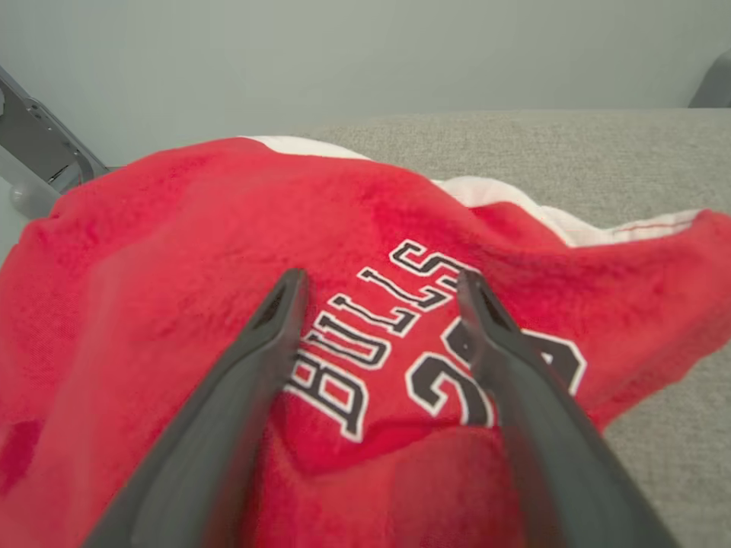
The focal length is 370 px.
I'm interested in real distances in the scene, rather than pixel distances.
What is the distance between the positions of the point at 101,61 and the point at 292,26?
288 mm

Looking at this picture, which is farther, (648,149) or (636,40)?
(636,40)

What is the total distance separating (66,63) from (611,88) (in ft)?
2.328

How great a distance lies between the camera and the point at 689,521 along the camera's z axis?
89mm

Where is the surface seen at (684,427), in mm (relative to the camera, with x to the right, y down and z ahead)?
(88, 43, 100)

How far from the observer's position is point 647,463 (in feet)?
0.318

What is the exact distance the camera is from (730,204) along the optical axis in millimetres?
135

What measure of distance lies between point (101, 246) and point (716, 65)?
0.560 meters

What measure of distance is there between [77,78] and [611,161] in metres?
0.676

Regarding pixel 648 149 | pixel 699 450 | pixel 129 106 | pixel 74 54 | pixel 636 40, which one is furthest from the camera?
pixel 129 106

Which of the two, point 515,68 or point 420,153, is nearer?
point 420,153

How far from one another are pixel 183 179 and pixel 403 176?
0.294ft

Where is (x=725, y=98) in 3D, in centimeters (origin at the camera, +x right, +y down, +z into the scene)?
(39.6, -19.3, 37.9)

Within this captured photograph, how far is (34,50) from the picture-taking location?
48.5 centimetres

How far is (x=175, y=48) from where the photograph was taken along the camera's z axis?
454 millimetres

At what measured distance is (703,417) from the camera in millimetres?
100

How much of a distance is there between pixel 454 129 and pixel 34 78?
675 mm

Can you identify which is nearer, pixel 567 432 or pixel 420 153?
pixel 567 432

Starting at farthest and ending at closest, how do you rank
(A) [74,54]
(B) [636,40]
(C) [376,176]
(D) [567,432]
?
(A) [74,54]
(B) [636,40]
(C) [376,176]
(D) [567,432]

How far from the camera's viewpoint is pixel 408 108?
469 millimetres

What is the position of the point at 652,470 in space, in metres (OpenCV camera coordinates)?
(0.076, 0.053, 0.096)

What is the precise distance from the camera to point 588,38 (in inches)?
14.35

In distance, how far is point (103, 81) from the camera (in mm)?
514
